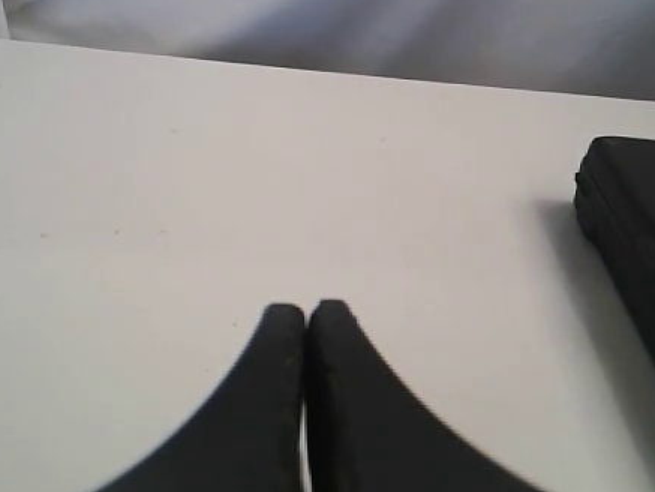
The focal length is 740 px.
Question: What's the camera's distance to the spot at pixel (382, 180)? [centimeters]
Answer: 53.4

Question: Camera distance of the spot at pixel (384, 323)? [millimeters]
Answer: 411

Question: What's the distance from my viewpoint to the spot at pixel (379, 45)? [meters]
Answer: 0.880

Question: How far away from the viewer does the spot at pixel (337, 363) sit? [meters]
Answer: 0.096

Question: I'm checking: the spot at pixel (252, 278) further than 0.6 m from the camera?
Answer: No

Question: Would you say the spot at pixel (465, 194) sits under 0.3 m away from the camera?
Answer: No

